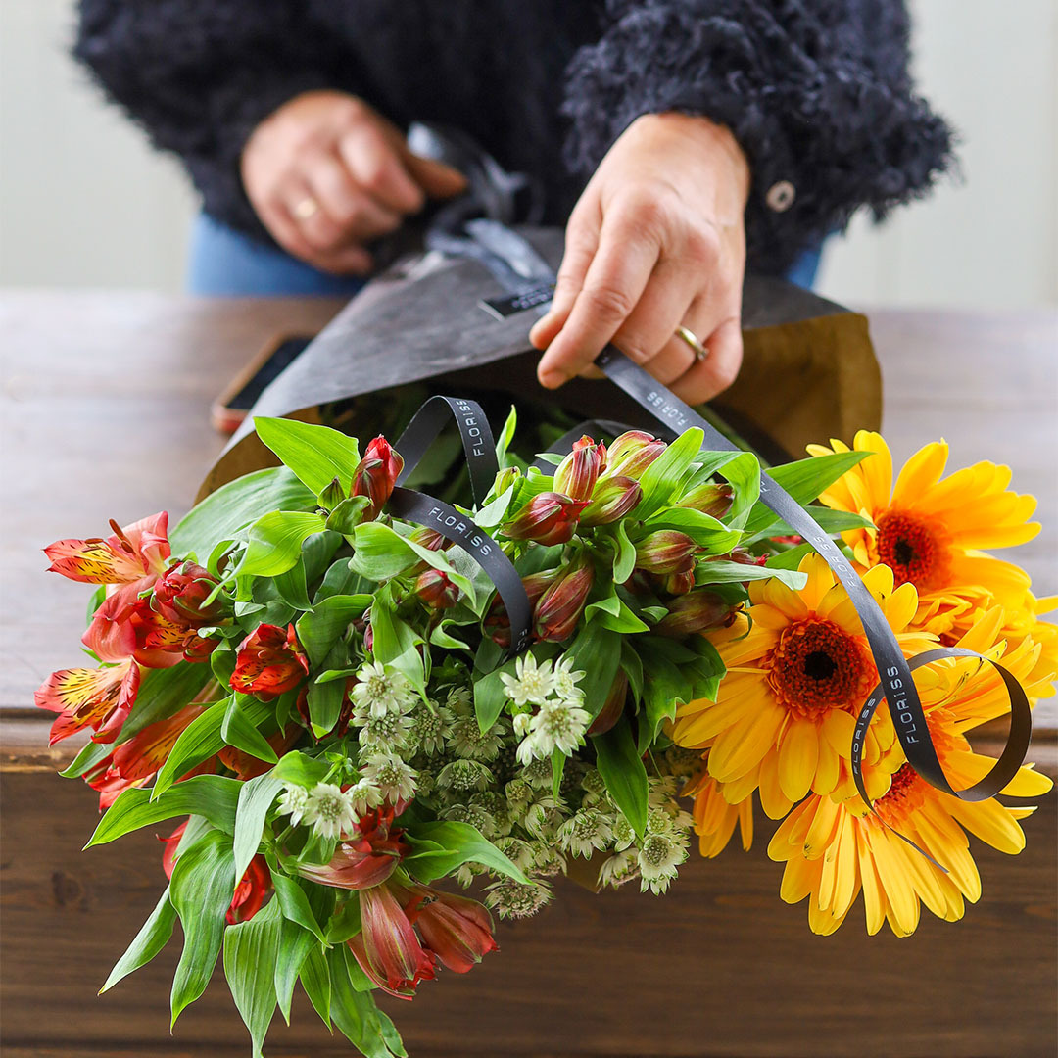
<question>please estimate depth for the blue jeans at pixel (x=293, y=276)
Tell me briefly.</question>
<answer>1070 mm, roughly.</answer>
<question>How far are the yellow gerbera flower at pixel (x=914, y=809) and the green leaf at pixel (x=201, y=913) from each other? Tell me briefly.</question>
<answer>roughly 221 mm</answer>
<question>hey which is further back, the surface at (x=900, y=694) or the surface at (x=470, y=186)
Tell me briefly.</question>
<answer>The more distant is the surface at (x=470, y=186).</answer>
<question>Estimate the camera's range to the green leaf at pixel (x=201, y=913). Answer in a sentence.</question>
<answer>The camera is 462 mm from the green leaf at pixel (x=201, y=913).</answer>
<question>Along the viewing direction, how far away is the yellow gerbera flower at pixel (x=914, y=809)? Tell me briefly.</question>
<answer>Its depth is about 478 mm.</answer>
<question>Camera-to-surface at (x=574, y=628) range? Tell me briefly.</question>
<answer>About 459 mm.</answer>
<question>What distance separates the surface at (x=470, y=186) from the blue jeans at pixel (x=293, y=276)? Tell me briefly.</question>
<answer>I get 216 mm.</answer>
